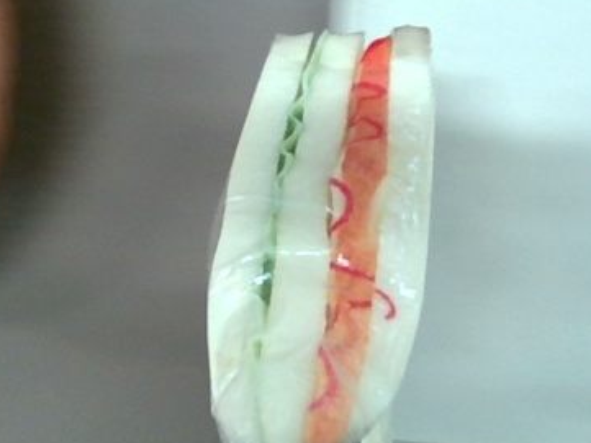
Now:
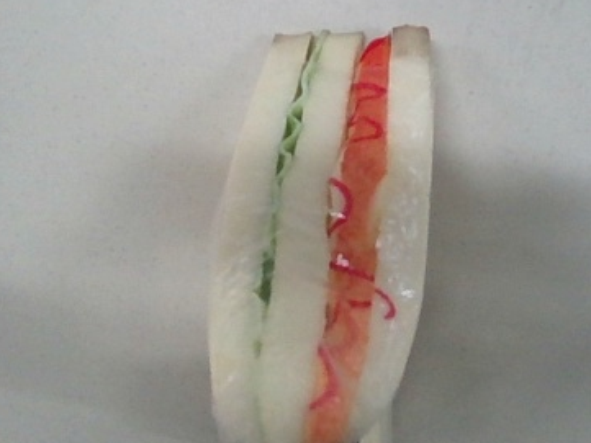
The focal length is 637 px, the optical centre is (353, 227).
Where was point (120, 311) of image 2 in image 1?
[554, 271]
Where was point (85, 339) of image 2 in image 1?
[525, 293]
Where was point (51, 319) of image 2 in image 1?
[501, 280]
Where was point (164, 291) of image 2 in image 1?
[589, 254]
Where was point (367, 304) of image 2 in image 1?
moved
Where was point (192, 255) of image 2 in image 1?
out of view
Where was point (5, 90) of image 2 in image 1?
[484, 117]
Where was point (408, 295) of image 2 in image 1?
moved
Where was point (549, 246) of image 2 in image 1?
out of view
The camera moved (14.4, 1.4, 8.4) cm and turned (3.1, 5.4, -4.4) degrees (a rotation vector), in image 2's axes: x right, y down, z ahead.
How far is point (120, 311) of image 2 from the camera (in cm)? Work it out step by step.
Same point in image 1: (554, 271)
Lens distortion: small
Without the rotation = (554, 271) rotated by (-3.1, -5.4, 4.4) degrees = (486, 317)
Disparity in x = 486 - 120 = 366 px
Pixels from centre = 486 - 353 = 133 px
Depth = (focal length * move right - pixels from centre * move ahead) / disparity = (637 * 14.4 - 133 * 8.4) / 366 = (9172.8 - 1117.2) / 366 = 8055.6 / 366 = 22.0 cm
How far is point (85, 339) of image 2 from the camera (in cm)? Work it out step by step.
Same point in image 1: (525, 293)
Lens distortion: small
Without the rotation = (525, 293) rotated by (-3.1, -5.4, 4.4) degrees = (456, 337)
Disparity in x = 456 - 85 = 371 px
Pixels from centre = 456 - 353 = 103 px
Depth = (focal length * move right - pixels from centre * move ahead) / disparity = (637 * 14.4 - 103 * 8.4) / 371 = (9172.8 - 865.2) / 371 = 8307.6 / 371 = 22.4 cm
